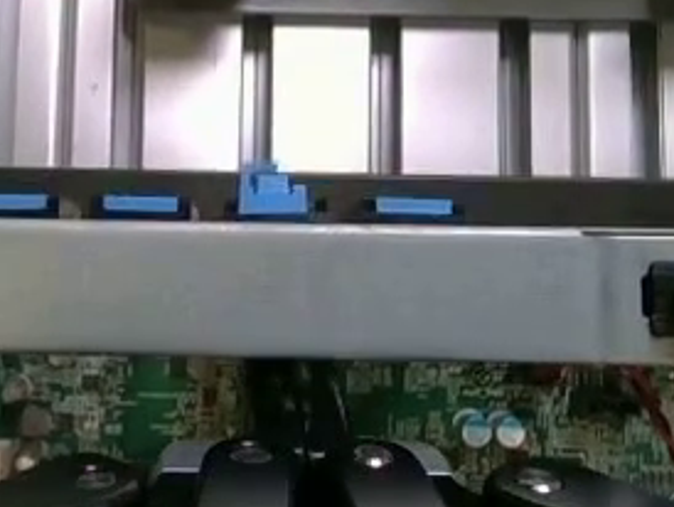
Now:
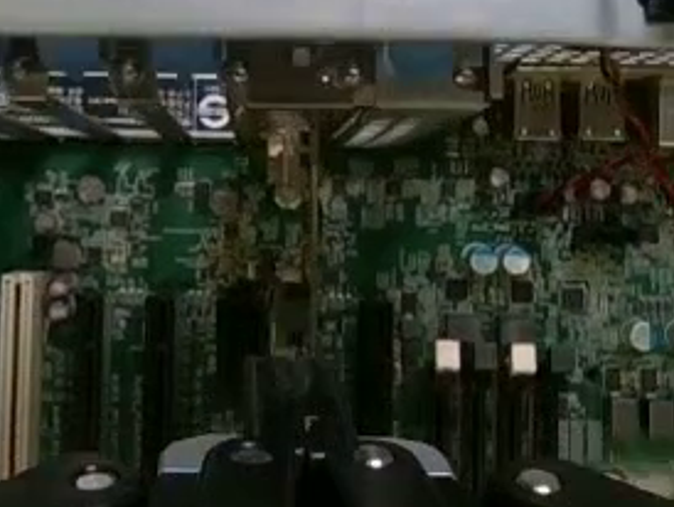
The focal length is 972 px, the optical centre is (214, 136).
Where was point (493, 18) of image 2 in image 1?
[482, 334]
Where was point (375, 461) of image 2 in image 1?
on the gripper
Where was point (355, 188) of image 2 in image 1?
hidden
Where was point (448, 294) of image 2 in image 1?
hidden
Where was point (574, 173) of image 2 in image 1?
hidden
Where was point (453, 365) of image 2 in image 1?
out of view
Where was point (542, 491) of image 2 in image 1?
on the gripper
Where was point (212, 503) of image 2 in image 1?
on the gripper
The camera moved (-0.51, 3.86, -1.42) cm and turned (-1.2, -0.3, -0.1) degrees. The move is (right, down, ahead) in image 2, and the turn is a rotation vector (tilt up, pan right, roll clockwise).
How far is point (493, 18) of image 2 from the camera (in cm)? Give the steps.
Match in image 1: (482, 334)
Lens distortion: small
With the camera's turn undone = (482, 334) rotated by (1.2, 0.3, 0.1) degrees = (486, 314)
Disparity in y = 314 - 18 = 296 px
Pixels from centre = 314 - 136 = 178 px
Depth = (focal length * move down - pixels from centre * move ahead) / disparity = (972 * 3.86 - 178 * (-1.42)) / 296 = (3751.92 - (-252.76)) / 296 = 4004.68 / 296 = 13.5 cm
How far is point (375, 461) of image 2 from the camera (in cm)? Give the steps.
Match in image 1: it moves with the camera, so can't triangulate
Depth by eye: about 11.7 cm
